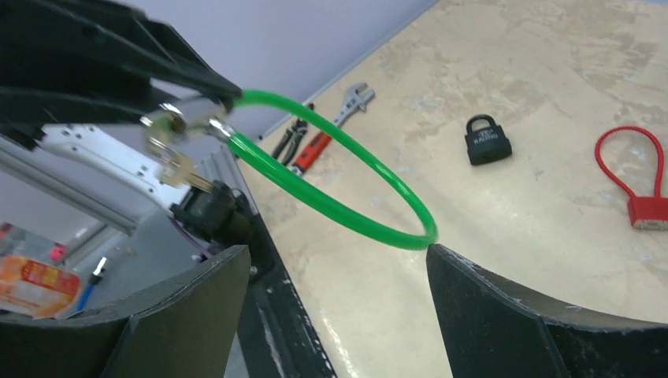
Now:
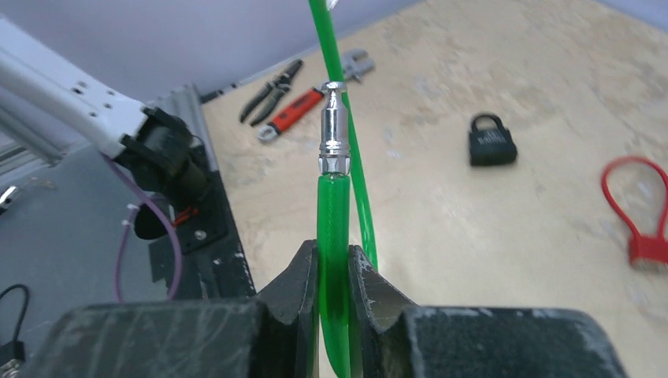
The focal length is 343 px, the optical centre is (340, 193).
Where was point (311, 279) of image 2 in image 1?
on the gripper
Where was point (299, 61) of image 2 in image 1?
[310, 104]
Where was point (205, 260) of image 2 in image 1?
[260, 290]
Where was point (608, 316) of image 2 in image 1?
[618, 277]
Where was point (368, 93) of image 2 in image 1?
[373, 119]
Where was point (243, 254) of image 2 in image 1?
[289, 280]
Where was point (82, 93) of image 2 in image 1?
[143, 175]
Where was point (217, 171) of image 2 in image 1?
[258, 213]
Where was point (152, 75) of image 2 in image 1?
[193, 144]
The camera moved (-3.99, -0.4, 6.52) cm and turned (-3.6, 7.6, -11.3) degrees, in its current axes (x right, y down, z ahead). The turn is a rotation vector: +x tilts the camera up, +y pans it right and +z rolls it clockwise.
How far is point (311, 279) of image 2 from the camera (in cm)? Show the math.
Match in image 1: it moves with the camera, so can't triangulate
Depth by eye: about 9.8 cm
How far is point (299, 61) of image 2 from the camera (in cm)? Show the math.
Match in image 1: (310, 104)
Lens distortion: small
With the camera's turn undone = (310, 104) rotated by (3.6, -7.6, 11.3) degrees = (284, 70)
Parallax in x = 284 - 299 = -15 px
Pixels from centre = 284 - 340 = -56 px
Depth = (focal length * move right - pixels from centre * move ahead) / parallax = (343 * (-3.99) - (-56) * 6.52) / (-15) = (-1368.57 - (-365.12)) / (-15) = -1003.45 / (-15) = 66.9 cm
